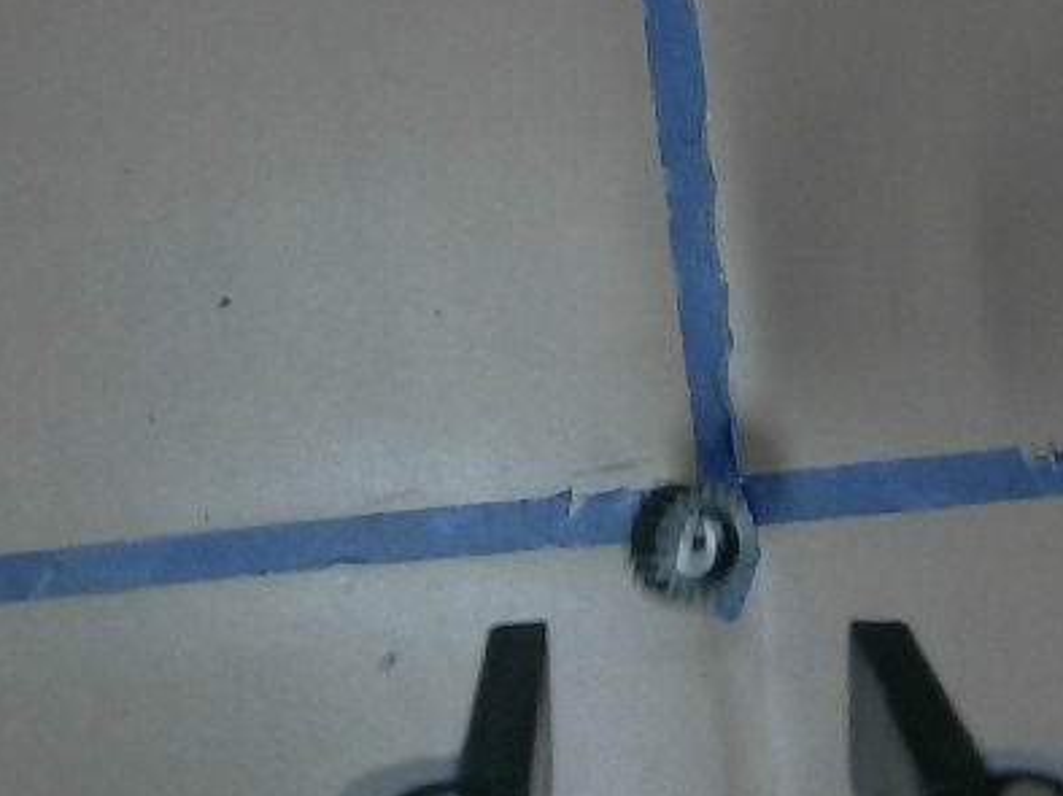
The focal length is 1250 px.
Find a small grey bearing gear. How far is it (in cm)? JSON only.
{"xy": [692, 543], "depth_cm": 24.0}
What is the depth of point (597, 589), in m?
0.244
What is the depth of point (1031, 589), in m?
0.234
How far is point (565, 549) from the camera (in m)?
0.244
